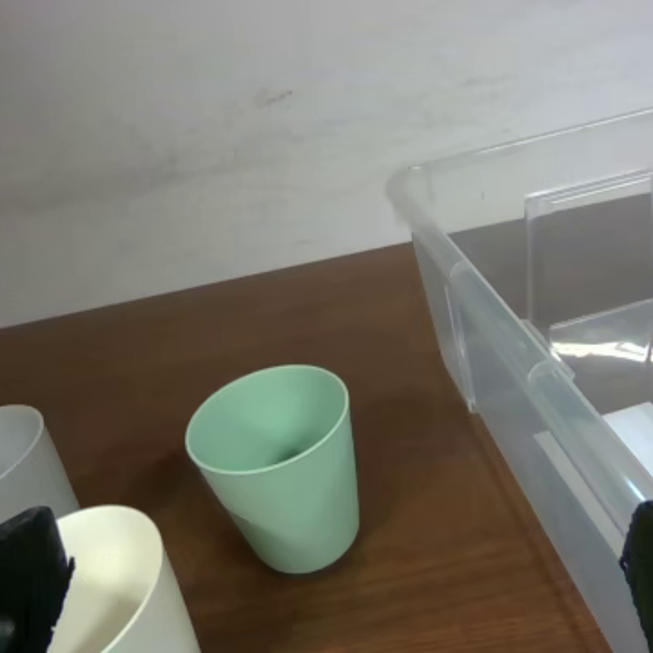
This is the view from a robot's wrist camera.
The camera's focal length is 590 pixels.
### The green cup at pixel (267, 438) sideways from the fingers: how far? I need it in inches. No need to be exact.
2 in to the left.

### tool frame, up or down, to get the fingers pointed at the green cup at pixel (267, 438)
Down.

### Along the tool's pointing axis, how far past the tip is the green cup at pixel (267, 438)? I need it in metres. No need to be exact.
Approx. 0.19 m.

